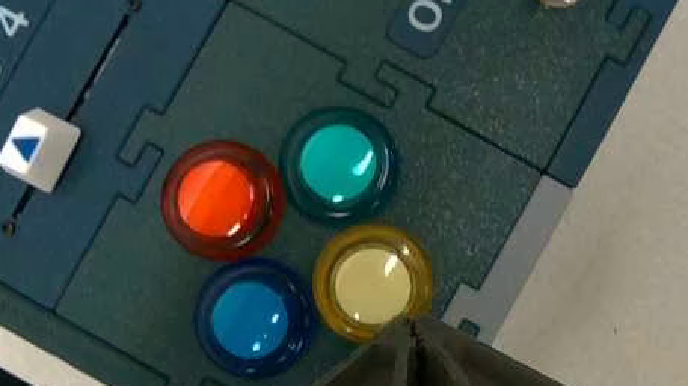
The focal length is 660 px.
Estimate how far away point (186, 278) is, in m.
0.181
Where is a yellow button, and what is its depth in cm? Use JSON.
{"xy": [371, 282], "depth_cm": 17.3}
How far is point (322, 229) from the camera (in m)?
0.182
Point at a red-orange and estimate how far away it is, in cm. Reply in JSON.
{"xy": [221, 198], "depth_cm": 17.3}
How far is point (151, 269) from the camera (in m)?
0.181
